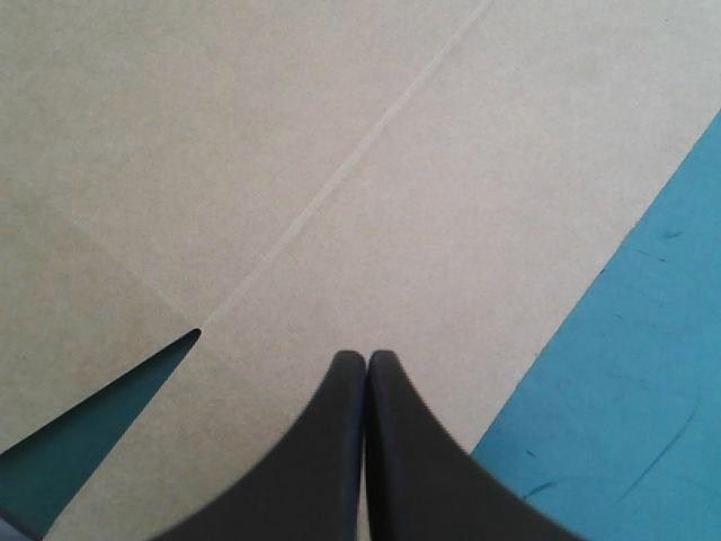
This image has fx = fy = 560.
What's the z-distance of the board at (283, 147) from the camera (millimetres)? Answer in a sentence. The distance between the lens and the board at (283, 147) is 222 millimetres.
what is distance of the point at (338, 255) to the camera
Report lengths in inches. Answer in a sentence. The z-distance from the camera to the point at (338, 255) is 8.4 inches.
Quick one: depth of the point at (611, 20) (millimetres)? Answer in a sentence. The estimated depth of the point at (611, 20) from the camera is 232 millimetres.
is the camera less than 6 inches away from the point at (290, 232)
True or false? false
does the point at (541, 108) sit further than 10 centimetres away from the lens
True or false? true
